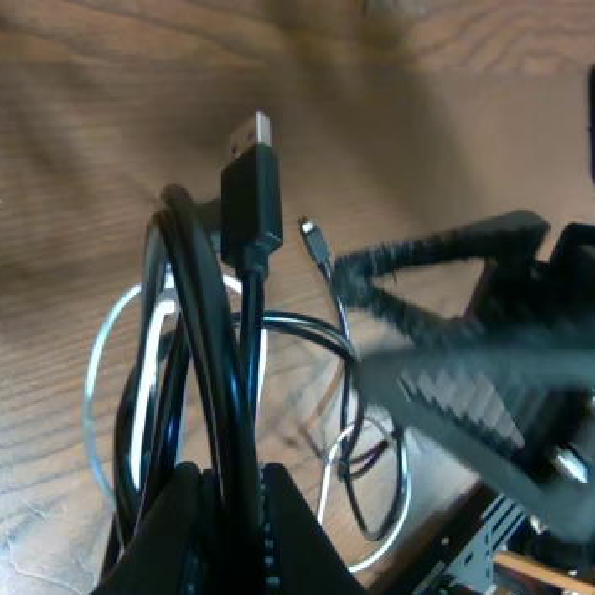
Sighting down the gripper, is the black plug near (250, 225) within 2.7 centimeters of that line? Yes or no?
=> No.
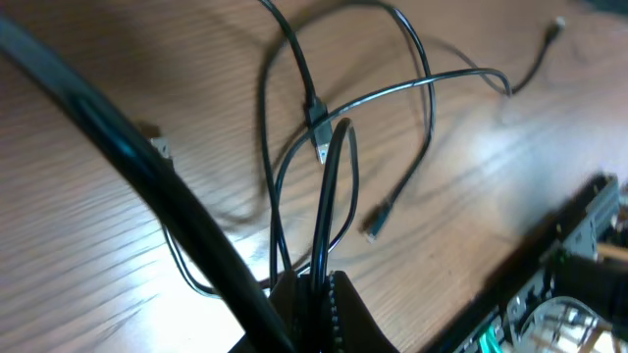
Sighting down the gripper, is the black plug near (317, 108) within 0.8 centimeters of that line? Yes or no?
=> No.
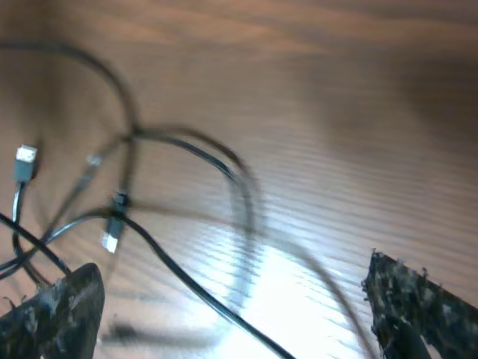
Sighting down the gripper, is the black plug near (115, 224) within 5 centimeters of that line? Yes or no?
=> No.
